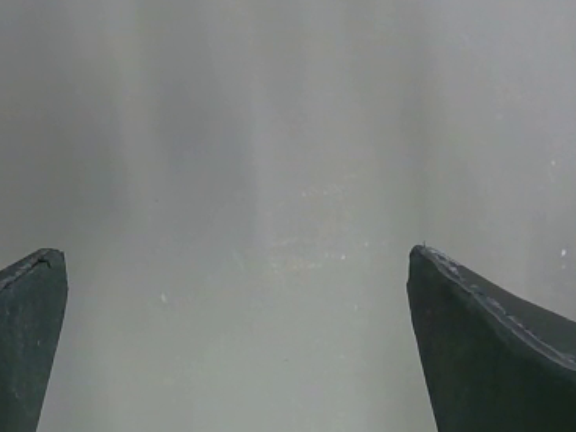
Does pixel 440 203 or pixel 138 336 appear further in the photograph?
pixel 440 203

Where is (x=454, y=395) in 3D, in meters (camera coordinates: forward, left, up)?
(0.122, -0.031, -0.034)

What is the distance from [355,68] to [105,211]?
4.63 inches

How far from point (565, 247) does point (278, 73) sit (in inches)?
6.75

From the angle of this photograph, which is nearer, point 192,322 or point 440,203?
point 192,322

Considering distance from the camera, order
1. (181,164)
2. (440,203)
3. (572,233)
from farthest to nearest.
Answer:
(572,233)
(440,203)
(181,164)

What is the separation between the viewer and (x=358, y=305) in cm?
27.2

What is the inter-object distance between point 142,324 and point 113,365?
0.74 inches

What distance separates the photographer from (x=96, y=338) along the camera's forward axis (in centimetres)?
23.0

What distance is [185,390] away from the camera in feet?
0.81

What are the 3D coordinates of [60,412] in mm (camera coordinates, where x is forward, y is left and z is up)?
(228, 86, -74)

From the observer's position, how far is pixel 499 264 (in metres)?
0.30

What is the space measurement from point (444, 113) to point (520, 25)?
5.7 centimetres

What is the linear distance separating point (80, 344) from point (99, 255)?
0.04 meters

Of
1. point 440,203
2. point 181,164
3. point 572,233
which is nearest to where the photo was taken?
point 181,164

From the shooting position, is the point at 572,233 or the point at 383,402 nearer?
the point at 383,402

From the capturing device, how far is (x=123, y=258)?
0.753ft

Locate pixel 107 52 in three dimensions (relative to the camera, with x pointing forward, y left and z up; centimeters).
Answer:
(21.7, 6.6, 6.0)

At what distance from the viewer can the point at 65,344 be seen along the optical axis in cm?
22.5

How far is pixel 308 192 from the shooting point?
0.838 feet

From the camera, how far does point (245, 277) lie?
0.25m

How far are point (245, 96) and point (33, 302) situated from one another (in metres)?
0.14

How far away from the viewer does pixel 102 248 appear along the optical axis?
0.741 feet
